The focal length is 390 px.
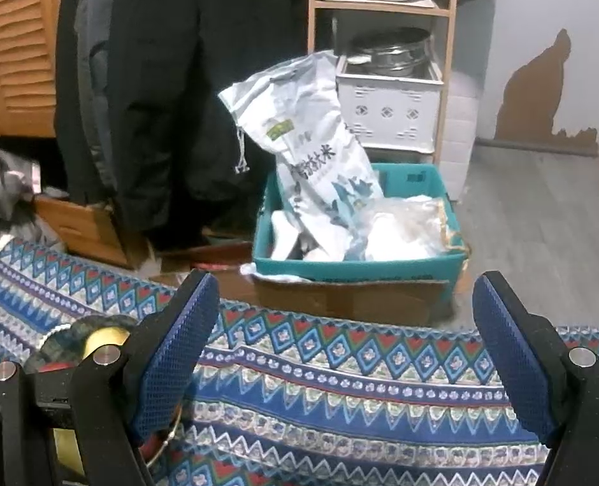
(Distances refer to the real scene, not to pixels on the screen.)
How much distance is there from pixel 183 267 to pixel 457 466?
2.644 ft

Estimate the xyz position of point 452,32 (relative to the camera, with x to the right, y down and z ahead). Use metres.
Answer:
(0.303, -0.415, 0.661)

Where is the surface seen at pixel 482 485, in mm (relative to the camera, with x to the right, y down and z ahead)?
(186, 280, 343)

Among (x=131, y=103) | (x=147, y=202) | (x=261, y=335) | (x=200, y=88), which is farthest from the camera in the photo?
(x=147, y=202)

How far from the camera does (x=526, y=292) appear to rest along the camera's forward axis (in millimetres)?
983

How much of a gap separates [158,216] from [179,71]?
0.293m

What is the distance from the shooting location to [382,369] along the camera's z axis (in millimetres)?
460

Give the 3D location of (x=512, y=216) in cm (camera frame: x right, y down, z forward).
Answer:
(73.6, -7.0, 122.5)

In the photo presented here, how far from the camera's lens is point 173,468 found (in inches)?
14.72

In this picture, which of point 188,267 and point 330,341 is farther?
point 188,267

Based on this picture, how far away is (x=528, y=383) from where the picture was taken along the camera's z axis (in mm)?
73

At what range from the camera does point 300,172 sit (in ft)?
2.098

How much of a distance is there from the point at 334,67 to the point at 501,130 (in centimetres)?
123.9

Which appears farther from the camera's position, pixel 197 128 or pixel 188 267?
pixel 188 267

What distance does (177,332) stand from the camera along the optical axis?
0.090 m

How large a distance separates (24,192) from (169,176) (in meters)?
0.600

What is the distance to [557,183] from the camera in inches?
53.51

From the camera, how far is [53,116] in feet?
2.601

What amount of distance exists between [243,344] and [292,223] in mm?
311

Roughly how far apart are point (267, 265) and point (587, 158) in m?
1.705

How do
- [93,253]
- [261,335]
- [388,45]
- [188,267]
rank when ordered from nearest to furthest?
[261,335] < [388,45] < [188,267] < [93,253]

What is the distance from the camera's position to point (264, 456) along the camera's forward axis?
1.244ft
